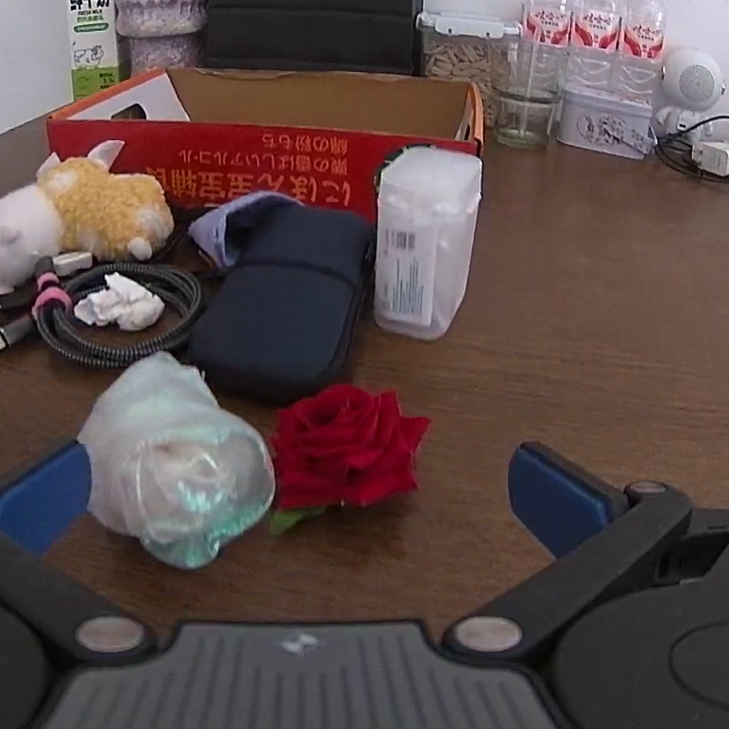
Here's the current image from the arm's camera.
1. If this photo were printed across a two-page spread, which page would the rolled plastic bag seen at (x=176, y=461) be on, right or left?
Left.
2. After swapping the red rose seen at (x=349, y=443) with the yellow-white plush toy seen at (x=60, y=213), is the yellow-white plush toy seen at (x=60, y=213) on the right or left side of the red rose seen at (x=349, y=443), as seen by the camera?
Right.
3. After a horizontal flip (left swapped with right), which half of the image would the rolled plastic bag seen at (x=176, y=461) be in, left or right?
Right.
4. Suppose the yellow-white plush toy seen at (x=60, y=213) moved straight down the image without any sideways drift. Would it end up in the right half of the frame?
No.
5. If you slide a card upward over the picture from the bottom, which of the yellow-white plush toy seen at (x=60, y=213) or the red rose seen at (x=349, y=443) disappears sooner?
The red rose.
